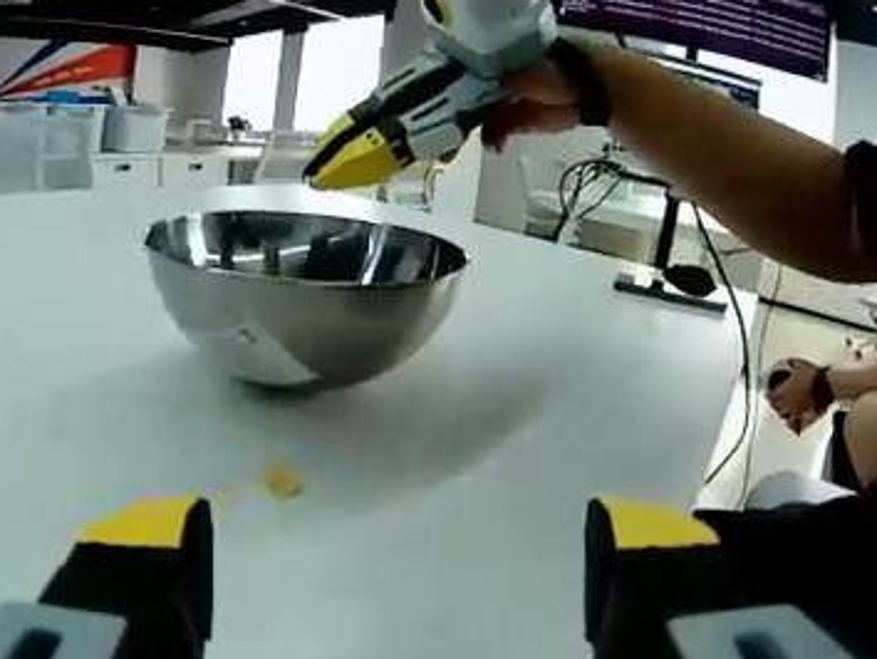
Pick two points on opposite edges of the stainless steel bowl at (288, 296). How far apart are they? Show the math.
Real size: about 15.4 cm
Edge pixels: (159, 293), (449, 306)
Size in the image = sqrt((449 - 159)^2 + (306 - 293)^2) = 290 px
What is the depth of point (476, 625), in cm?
15.0
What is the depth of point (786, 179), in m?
0.290
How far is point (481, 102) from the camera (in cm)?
30.7
